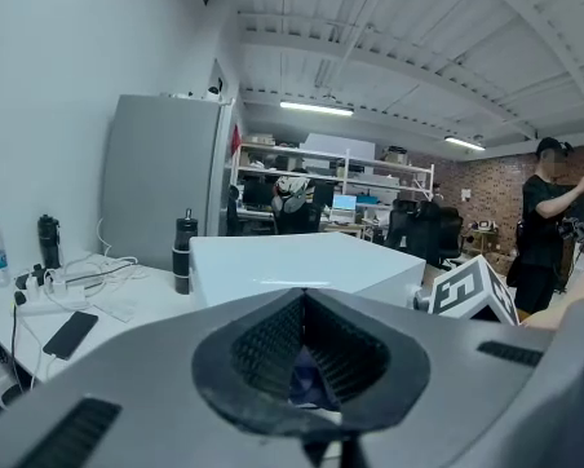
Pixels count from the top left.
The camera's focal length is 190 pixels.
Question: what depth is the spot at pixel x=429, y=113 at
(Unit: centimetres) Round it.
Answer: 274 centimetres or so.

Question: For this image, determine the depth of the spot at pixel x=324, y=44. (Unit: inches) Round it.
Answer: The depth is 61 inches.

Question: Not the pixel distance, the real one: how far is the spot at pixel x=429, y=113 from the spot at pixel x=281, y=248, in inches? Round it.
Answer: About 164 inches, straight-line.

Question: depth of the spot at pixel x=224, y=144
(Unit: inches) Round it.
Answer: I'd say 30 inches.

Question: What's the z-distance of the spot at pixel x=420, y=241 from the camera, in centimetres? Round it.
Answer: 157 centimetres.

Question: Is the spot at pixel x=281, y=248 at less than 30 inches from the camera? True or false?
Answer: true

